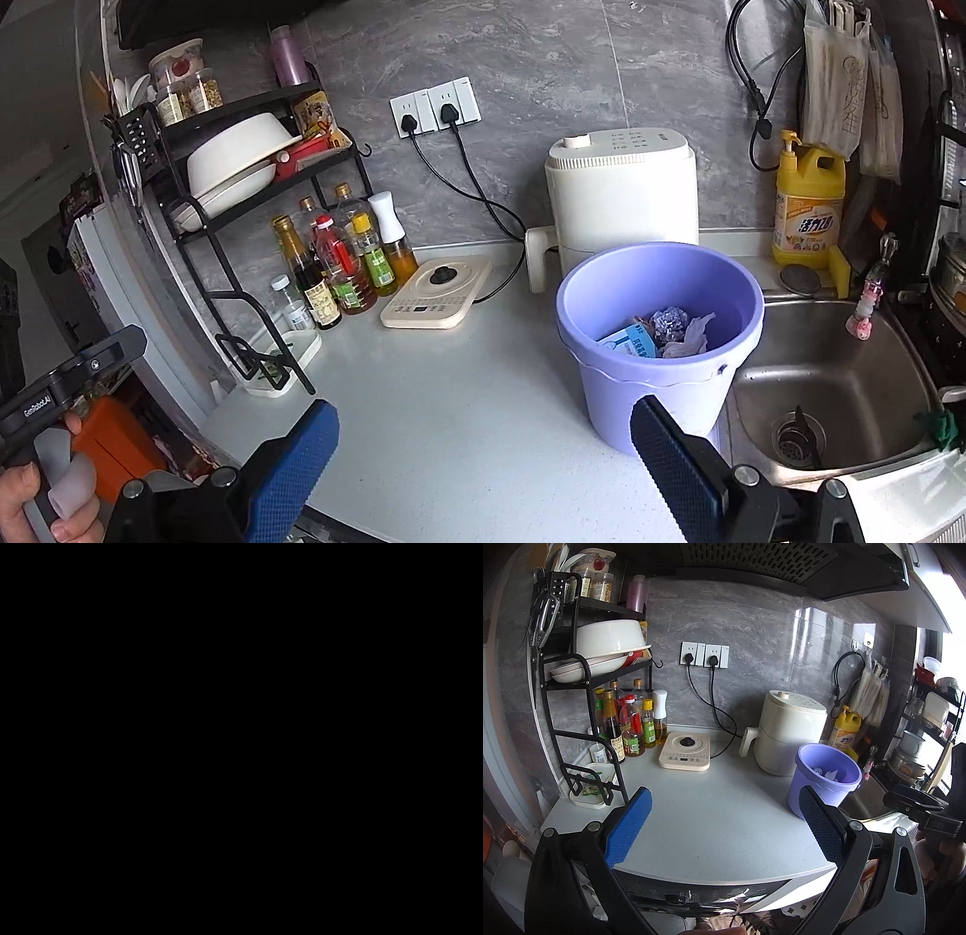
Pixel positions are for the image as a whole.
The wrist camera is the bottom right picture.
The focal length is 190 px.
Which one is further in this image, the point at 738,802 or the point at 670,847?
the point at 738,802

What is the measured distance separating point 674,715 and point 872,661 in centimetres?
94.9

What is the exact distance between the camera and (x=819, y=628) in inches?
23.18

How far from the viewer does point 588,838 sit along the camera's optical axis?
0.056m

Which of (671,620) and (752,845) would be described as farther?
(671,620)

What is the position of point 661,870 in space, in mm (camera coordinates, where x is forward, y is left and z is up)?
(289, 127, -272)

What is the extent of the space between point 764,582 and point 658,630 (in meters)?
0.421

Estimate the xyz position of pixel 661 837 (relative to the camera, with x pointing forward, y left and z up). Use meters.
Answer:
(0.362, 0.142, -0.231)

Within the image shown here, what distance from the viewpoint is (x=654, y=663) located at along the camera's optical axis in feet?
1.969

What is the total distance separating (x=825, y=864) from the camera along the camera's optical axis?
0.316 meters

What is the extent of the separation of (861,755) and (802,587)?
83.2 centimetres

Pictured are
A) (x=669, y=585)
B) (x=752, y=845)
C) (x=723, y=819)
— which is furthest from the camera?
(x=669, y=585)

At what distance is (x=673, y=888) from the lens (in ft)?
1.008

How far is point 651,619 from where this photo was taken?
55.3cm

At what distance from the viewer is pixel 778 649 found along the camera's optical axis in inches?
25.03

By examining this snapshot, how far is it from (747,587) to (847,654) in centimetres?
50.7

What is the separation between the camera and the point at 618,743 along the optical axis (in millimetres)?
535
